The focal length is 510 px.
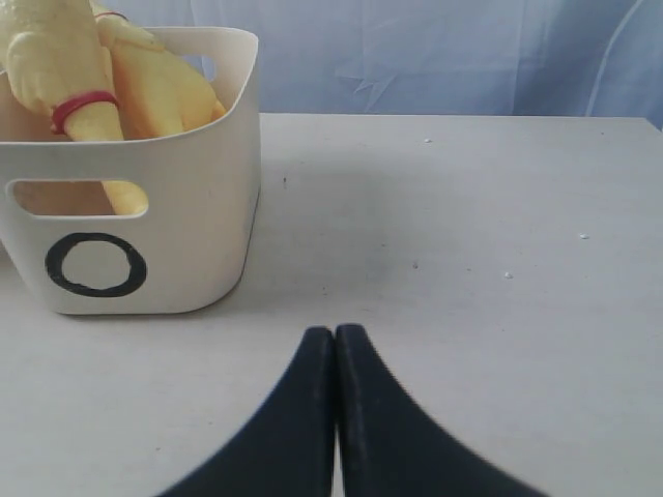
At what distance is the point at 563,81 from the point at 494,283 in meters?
0.47

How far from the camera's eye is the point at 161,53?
1.326ft

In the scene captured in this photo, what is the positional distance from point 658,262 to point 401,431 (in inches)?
17.64

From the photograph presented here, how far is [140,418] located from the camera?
1.008ft

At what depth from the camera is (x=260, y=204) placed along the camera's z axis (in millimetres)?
499

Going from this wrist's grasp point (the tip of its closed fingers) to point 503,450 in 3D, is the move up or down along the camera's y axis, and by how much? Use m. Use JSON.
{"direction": "down", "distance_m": 0.095}

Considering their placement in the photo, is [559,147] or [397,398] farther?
[559,147]

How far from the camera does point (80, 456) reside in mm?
287

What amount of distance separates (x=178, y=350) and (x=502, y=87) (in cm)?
60.9

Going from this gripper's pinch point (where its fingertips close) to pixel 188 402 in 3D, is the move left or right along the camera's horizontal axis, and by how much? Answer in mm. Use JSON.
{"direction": "left", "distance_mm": 89}

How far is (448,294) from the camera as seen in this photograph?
15.69 inches

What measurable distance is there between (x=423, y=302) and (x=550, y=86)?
50.7 centimetres

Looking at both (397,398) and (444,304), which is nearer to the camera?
(397,398)

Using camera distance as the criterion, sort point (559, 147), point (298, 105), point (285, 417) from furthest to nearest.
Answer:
point (298, 105) → point (559, 147) → point (285, 417)

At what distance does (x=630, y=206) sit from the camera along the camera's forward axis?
50.5cm

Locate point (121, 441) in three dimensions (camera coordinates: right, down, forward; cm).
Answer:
(-11.9, 12.3, 29.5)

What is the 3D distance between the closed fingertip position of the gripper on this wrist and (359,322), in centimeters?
25.6

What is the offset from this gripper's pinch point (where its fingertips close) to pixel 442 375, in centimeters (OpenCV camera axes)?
(7.2, 6.4, 21.6)

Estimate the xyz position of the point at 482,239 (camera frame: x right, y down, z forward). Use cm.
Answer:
(13.6, 1.2, 45.8)

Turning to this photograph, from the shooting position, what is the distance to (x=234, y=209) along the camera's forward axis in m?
0.36

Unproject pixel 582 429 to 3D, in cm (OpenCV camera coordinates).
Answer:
(15.0, 12.1, 30.6)

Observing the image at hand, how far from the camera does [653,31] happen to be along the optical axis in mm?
695

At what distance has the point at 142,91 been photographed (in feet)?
1.26

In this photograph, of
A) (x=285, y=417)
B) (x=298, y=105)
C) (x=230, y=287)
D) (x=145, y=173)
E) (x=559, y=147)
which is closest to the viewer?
(x=285, y=417)

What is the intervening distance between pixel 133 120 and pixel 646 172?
0.53m

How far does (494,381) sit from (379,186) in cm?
24.9

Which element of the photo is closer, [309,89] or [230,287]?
[230,287]
